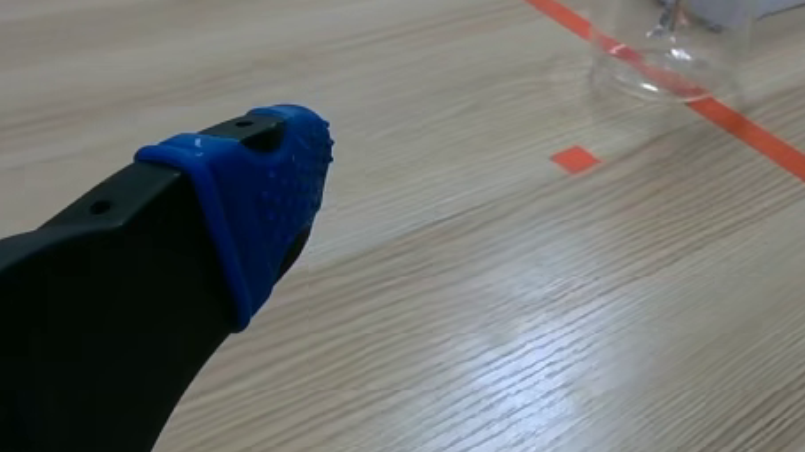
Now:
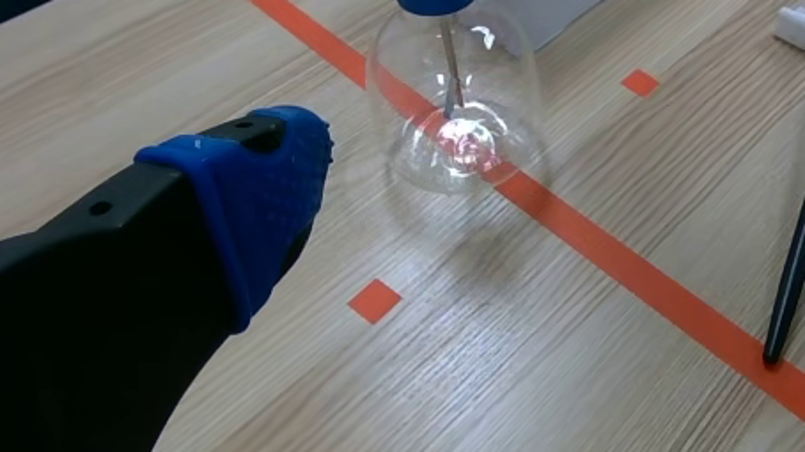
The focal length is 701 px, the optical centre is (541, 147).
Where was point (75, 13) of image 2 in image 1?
out of view
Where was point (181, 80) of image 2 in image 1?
out of view
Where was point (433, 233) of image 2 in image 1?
[632, 125]
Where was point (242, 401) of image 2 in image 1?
[444, 202]
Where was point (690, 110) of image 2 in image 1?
out of view
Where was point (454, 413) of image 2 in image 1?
[651, 249]
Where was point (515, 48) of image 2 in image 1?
out of view
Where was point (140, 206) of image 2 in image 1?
on the gripper
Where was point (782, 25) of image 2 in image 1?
out of view
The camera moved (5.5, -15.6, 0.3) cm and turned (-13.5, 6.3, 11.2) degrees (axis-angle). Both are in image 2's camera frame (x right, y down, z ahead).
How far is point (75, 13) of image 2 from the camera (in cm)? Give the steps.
Same point in image 1: out of view, so can't triangulate
Depth ≈ 51.7 cm
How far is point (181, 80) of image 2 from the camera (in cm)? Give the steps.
Same point in image 1: out of view, so can't triangulate
Depth ≈ 46.6 cm
